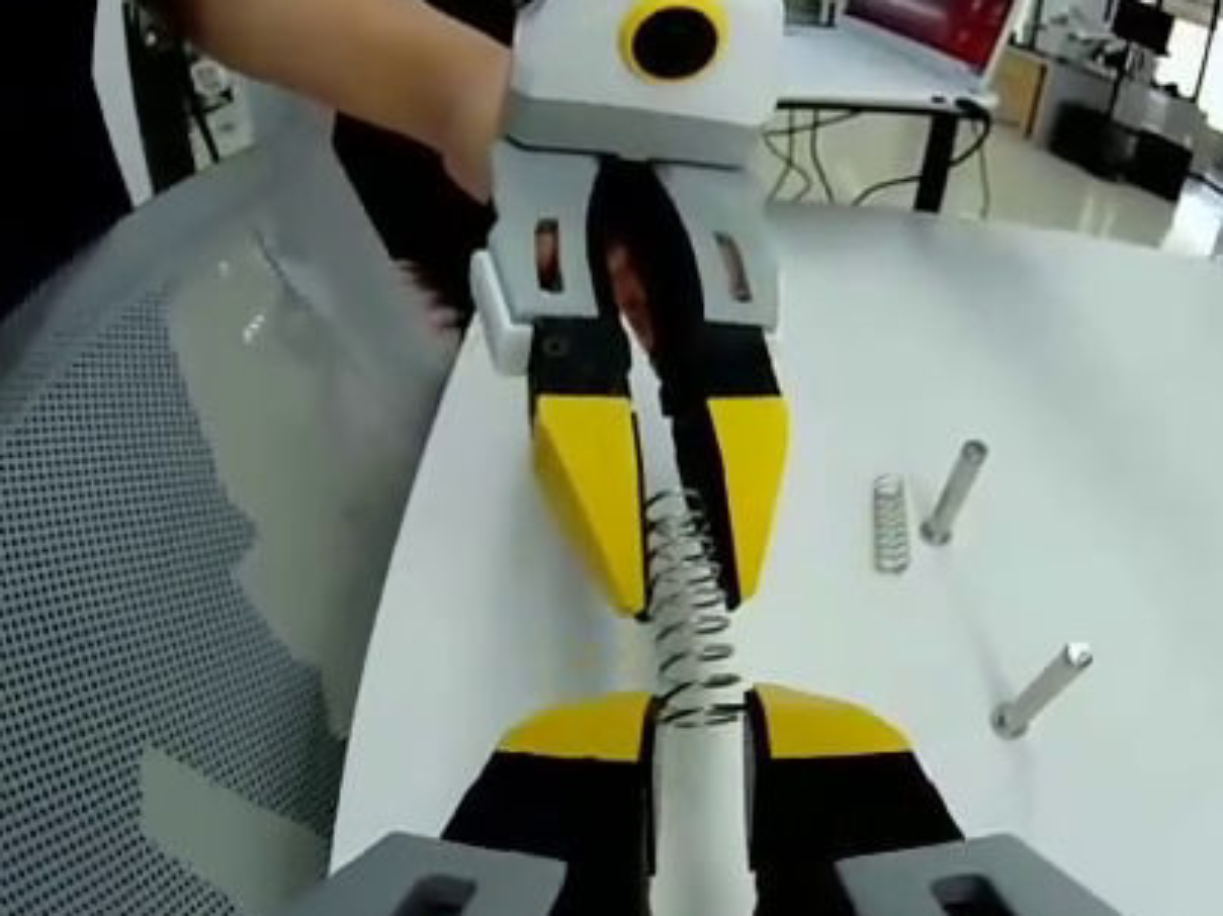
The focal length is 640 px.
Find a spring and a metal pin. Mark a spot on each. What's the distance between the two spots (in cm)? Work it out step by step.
Spring: pixel (699, 696), depth: about 11.5 cm
Metal pin: pixel (1009, 720), depth: about 20.8 cm
Difference in the image plane: about 14.1 cm
Depth difference = 20.8 - 11.5 = 9.3 cm
Distance = sqrt(difference in the image plane^2 + depth difference^2) = sqrt(14.1^2 + 9.3^2) = 16.9 cm
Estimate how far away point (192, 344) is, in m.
0.21
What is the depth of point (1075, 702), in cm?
21.8
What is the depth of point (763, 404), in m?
0.16
